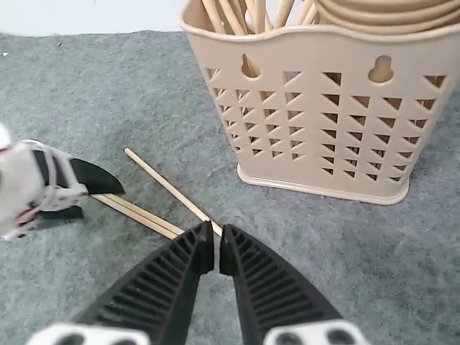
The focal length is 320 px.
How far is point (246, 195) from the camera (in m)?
0.293
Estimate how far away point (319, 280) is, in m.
0.241
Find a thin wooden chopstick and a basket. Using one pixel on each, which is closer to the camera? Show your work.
Thin wooden chopstick: at (128, 151), depth: about 35.1 cm
Basket: at (312, 126), depth: about 20.9 cm
Depths: 20.9 < 35.1
Closer to the camera: basket
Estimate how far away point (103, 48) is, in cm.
48.7
